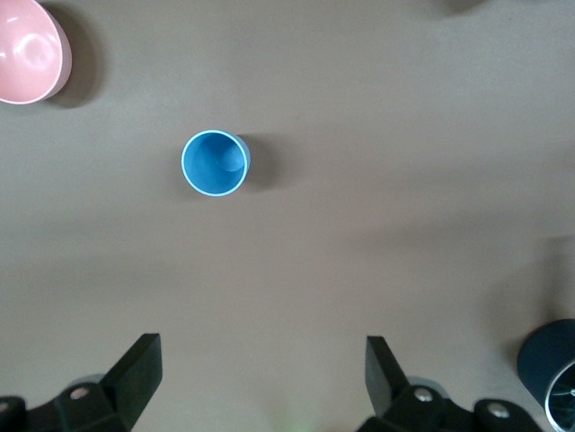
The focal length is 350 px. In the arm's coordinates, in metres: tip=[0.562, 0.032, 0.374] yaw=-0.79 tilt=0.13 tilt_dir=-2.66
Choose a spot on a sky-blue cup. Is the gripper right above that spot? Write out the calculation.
Sky-blue cup: pixel (216, 157)
Going straight down, the gripper lands at: (289, 196)
Error right in the picture ~ -0.106 m
Error up in the picture ~ 0.060 m
Picture right, in the arm's axes = (cos(yaw), sin(yaw)) = (cos(-0.79), sin(-0.79)) = (0.704, -0.710)
Picture up, in the arm's axes = (-sin(yaw), cos(yaw)) = (0.710, 0.704)
Move = error right * picture right + error up * picture up = -0.106 * (0.704, -0.710) + 0.060 * (0.710, 0.704) = (-0.032, 0.117) m
New position = tip + move = (0.562, 0.032) + (-0.032, 0.117) = (0.530, 0.149) m
Length of the move = sqrt((-0.032)**2 + 0.117**2) = 0.121 m
Lined up (within 0.02 m)? 0.121 >= 0.02, so no
